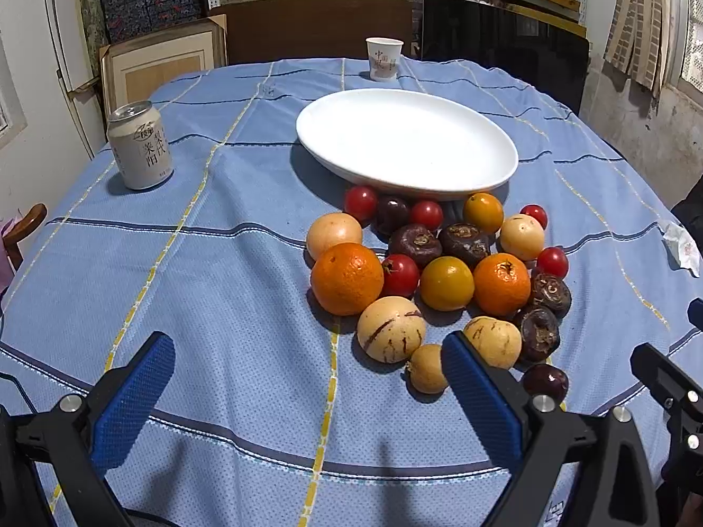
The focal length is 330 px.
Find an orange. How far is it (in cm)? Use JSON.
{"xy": [348, 276], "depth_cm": 19.1}
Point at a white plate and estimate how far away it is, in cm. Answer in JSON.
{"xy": [392, 140], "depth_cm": 36.8}
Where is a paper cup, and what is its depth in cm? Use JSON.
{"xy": [383, 52], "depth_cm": 52.0}
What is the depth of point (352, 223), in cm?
23.9
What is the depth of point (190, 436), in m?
0.150
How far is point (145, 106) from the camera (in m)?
0.295
